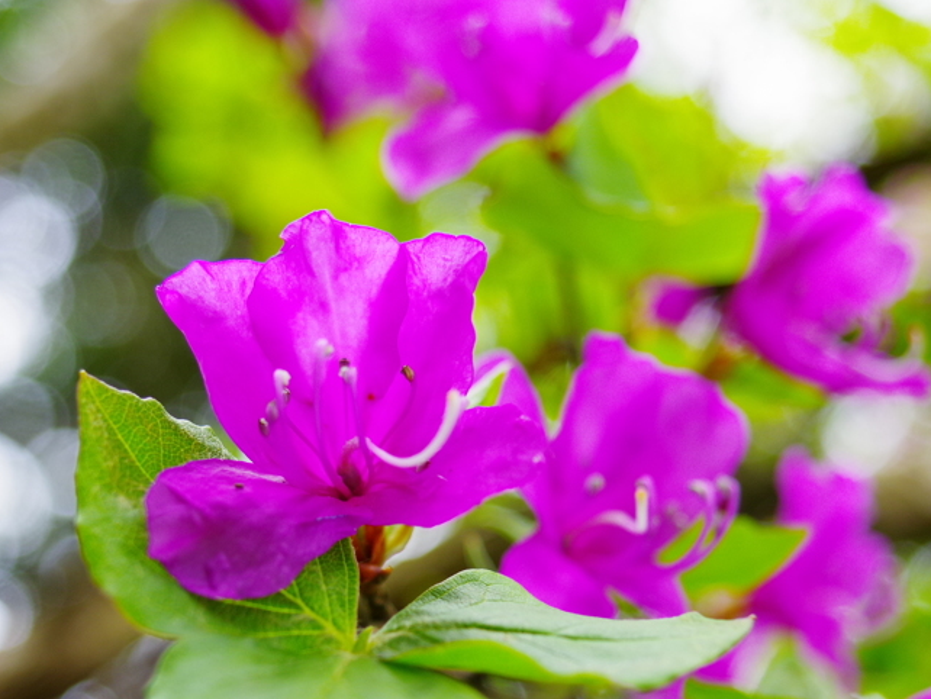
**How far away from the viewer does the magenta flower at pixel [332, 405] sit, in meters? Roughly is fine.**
Approx. 0.13 metres

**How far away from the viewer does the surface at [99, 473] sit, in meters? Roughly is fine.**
Approx. 0.11 metres

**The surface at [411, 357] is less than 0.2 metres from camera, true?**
Yes

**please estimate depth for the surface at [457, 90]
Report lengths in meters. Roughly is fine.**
Approx. 0.17 metres

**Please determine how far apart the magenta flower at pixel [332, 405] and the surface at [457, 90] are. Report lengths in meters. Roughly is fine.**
Approx. 0.07 metres

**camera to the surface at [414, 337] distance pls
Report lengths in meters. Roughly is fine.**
Approx. 0.12 metres

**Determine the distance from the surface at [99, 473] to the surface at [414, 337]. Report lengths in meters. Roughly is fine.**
Approx. 0.04 metres

